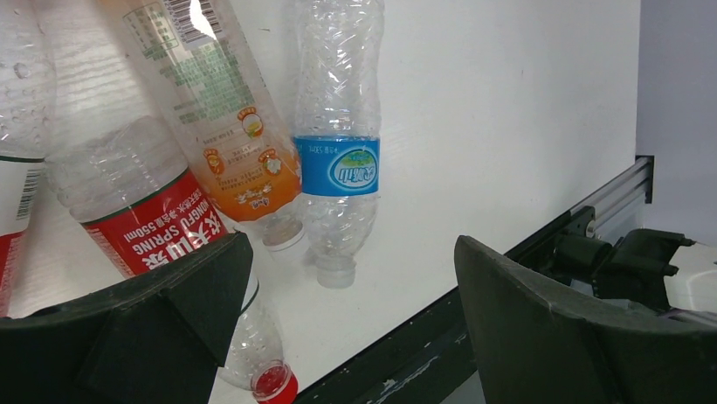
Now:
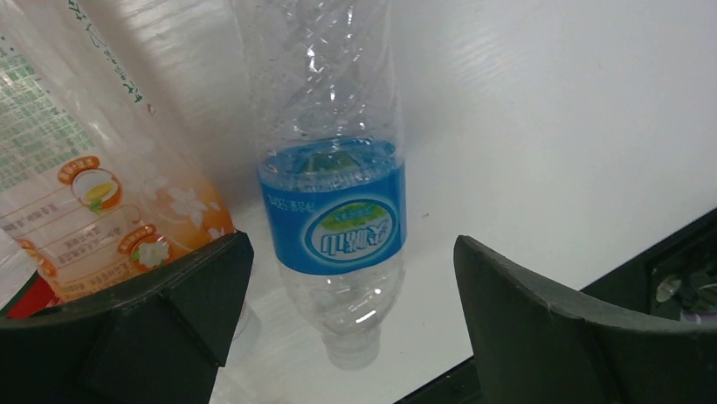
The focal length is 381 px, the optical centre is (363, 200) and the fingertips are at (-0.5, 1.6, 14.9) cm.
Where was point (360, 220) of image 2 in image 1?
[361, 162]
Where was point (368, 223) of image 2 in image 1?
[365, 165]
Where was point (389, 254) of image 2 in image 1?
[371, 188]
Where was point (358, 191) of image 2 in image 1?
[362, 144]
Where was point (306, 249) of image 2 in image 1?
[330, 178]
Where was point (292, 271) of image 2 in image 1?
[316, 197]
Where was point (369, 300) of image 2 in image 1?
[353, 224]
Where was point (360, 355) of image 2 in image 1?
[340, 275]
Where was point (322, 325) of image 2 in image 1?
[322, 239]
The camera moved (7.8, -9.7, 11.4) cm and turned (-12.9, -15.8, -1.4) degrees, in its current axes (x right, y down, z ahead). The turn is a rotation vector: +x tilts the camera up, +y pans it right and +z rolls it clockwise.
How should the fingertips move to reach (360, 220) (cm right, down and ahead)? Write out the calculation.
In image 1: (361, 162)
Lens distortion: small
Corrected for the turn = (361, 162) rotated by (12.9, 15.8, 1.4) degrees = (474, 69)
Shift in y = 69 - 220 = -151 px
Pixels from centre = 69 - 200 = -131 px
Depth = (focal length * move down - pixels from centre * move ahead) / shift = (381 * (-9.7) - (-131) * 11.4) / (-151) = (-3695.7 - (-1493.4)) / (-151) = -2202.3 / (-151) = 14.6 cm
Right of the camera = (x - centre x) * depth / focal length = (360 - 363) * 14.6 / 381 = -0.1 cm
Down from the camera = (y - centre y) * depth / focal length = (220 - 200) * 14.6 / 381 = 0.8 cm
From the fingertips = (right, down, depth) - fingertips = (-0.1, 0.8, 14.6) - (-0.5, 1.6, 14.9) = (0.4, -0.8, -0.3) cm
Between the fingers? yes
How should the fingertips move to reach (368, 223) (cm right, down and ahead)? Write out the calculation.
In image 1: (365, 165)
Lens distortion: small
Corrected for the turn = (365, 165) rotated by (12.9, 15.8, 1.4) degrees = (478, 73)
Shift in y = 73 - 223 = -150 px
Pixels from centre = 73 - 200 = -127 px
Depth = (focal length * move down - pixels from centre * move ahead) / shift = (381 * (-9.7) - (-127) * 11.4) / (-150) = (-3695.7 - (-1447.8)) / (-150) = -2247.9 / (-150) = 15.0 cm
Right of the camera = (x - centre x) * depth / focal length = (368 - 363) * 15.0 / 381 = 0.2 cm
Down from the camera = (y - centre y) * depth / focal length = (223 - 200) * 15.0 / 381 = 0.9 cm
From the fingertips = (right, down, depth) - fingertips = (0.2, 0.9, 15.0) - (-0.5, 1.6, 14.9) = (0.7, -0.7, 0.1) cm
Between the fingers? maybe
